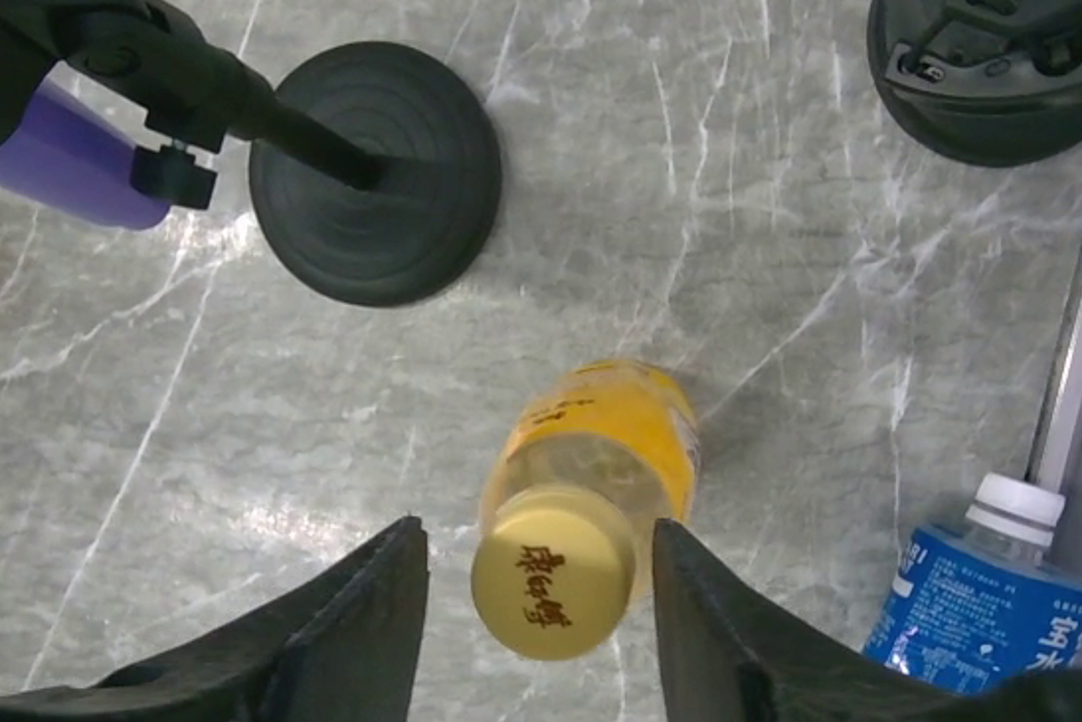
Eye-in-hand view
### To get the bottle at <978, 608> more centred, should the arm rotate the camera a bit right?
1. no 2. yes
2

### From the camera's view, which of left or right makes the statement 'the yellow cap at <552, 572> lies to the ___ of the bottle at <978, 608>' true?
1. left 2. right
1

### If someone wrongly assumed the yellow cap at <552, 572> and the bottle at <978, 608> were equally far from the camera, would they overestimate or underestimate how big the yellow cap at <552, 572> is compared with the bottle at <978, 608>?
1. underestimate 2. overestimate
2

